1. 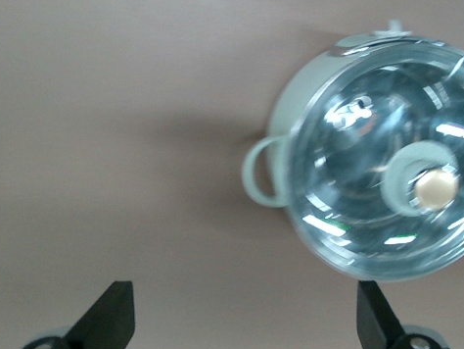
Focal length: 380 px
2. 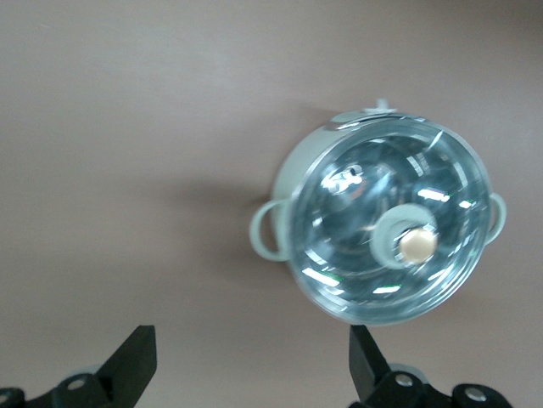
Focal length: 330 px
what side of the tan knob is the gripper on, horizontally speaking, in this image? left
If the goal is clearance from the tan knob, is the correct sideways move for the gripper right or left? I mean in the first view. left
